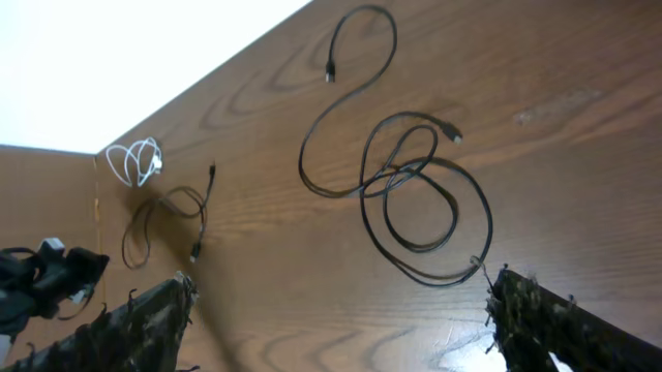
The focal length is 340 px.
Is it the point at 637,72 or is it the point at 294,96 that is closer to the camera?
the point at 637,72

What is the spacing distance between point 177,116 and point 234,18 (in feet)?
0.959

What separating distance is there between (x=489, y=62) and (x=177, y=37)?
1.669ft

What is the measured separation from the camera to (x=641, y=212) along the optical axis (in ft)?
1.054

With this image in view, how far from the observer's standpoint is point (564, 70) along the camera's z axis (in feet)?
1.185

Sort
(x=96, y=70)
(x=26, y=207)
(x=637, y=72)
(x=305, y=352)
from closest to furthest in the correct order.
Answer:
(x=637, y=72) → (x=305, y=352) → (x=96, y=70) → (x=26, y=207)

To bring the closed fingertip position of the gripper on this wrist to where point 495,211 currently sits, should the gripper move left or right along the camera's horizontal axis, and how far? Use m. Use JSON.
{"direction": "right", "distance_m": 0.197}

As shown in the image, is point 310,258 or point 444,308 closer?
point 444,308

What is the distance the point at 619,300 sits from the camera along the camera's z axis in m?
0.328

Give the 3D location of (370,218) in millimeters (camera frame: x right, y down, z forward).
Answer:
(61, 49, 481)

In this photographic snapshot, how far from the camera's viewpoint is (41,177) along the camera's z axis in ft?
2.859

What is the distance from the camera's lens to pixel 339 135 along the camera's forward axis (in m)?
0.517

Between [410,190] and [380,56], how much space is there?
0.656 ft

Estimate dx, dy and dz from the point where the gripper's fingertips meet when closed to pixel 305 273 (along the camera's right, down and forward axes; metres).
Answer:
(-0.035, 0.109, 0.445)

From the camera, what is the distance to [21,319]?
0.503 m

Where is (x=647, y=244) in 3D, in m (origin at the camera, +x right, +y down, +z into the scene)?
(0.305, 0.058, 0.318)

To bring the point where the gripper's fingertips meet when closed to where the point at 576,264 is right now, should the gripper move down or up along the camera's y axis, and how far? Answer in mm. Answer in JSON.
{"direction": "down", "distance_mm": 49}

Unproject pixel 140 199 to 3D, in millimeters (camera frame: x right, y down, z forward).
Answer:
(-468, 39, 832)

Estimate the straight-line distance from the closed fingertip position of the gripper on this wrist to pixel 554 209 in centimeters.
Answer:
36.2

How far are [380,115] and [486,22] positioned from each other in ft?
0.564

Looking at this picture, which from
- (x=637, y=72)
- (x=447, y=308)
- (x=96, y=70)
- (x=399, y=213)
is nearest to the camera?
(x=637, y=72)

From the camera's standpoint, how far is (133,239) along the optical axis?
839 millimetres

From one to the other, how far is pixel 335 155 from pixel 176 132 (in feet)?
1.424

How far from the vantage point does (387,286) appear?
1.517 feet

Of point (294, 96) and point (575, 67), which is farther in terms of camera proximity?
point (294, 96)

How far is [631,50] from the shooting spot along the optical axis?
332 millimetres

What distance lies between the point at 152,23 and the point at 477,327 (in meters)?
0.655
